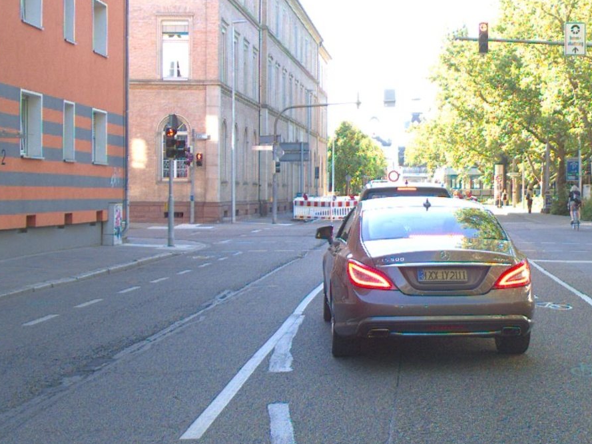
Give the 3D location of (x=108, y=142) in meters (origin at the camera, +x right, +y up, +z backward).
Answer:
(-5.01, 2.04, -29.87)

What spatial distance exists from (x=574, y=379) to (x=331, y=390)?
200 cm

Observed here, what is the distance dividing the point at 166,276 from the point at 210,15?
96.1 feet

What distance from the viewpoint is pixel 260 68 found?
6034 centimetres

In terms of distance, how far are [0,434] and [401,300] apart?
3343mm

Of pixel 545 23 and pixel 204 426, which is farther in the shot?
pixel 545 23

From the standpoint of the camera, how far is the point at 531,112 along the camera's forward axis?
68.0 m

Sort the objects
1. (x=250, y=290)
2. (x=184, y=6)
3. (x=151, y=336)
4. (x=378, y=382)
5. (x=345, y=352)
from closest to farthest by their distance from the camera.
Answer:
1. (x=378, y=382)
2. (x=345, y=352)
3. (x=151, y=336)
4. (x=250, y=290)
5. (x=184, y=6)

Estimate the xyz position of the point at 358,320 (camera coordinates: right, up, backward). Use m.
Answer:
(0.54, -0.81, -9.25)

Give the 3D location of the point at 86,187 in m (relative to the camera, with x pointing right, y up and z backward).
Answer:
(-5.21, 0.84, -27.94)

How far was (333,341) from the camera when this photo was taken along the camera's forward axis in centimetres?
1103

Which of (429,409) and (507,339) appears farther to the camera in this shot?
(507,339)

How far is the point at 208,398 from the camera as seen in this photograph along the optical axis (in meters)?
8.25

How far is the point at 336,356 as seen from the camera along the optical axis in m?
10.0

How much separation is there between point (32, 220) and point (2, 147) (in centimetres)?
251

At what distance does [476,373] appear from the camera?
8.96 metres

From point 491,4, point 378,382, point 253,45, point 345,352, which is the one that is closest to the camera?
point 378,382

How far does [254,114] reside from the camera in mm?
58432

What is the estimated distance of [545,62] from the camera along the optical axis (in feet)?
195

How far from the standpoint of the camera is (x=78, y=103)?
2726 centimetres

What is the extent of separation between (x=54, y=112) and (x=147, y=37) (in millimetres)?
23778

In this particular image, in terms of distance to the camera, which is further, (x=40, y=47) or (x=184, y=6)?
(x=184, y=6)

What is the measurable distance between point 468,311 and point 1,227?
15.4 m
